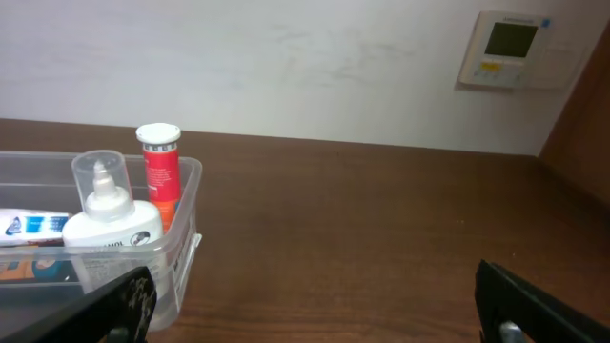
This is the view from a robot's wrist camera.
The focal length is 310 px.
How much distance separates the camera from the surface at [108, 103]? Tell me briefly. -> I'd say 57.9 centimeters.
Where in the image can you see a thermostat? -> [510, 48]
